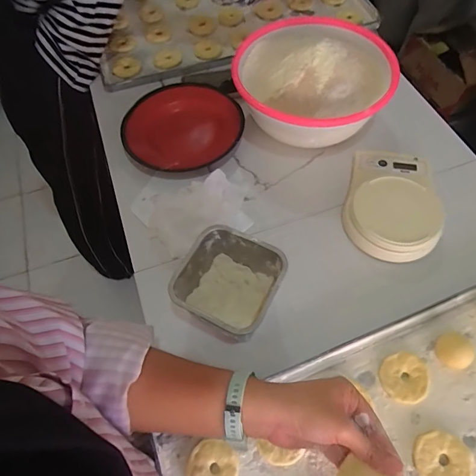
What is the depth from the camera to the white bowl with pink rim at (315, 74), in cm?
65.8
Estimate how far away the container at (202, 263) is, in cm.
48.7
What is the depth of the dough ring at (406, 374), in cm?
46.6
